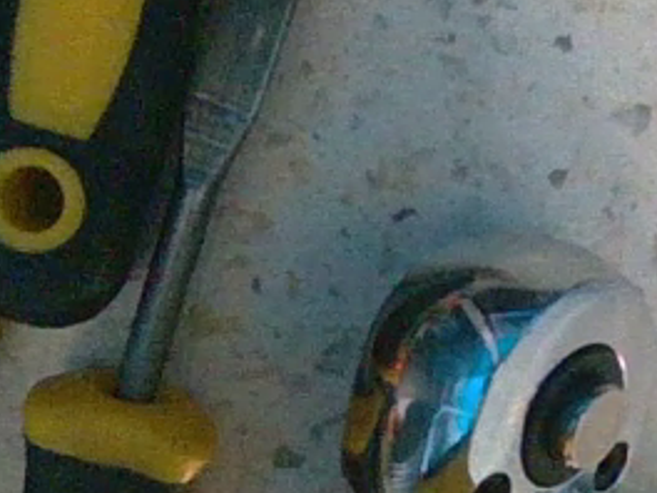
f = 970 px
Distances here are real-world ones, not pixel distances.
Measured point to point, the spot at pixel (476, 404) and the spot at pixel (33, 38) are 1.8 in apart.
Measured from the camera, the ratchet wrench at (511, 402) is 3.1 in away.
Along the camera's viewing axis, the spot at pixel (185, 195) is 3.4 in out.
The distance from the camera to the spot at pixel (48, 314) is 3.3 in.
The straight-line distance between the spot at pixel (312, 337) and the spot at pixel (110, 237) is 0.9 in.
